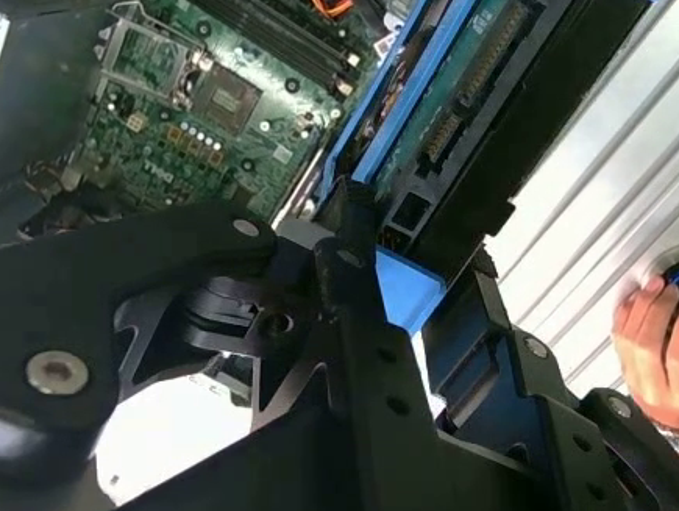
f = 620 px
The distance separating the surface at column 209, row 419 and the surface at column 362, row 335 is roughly 60.5 centimetres.
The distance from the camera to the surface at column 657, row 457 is 10.1 centimetres.
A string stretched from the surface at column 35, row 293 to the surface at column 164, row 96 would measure 43.9 centimetres.
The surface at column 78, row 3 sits 40.8 centimetres from the camera.
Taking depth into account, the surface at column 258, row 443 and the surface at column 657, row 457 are 7.0 centimetres apart.
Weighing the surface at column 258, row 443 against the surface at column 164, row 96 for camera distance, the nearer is the surface at column 258, row 443.
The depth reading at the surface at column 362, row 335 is 9.0 centimetres.
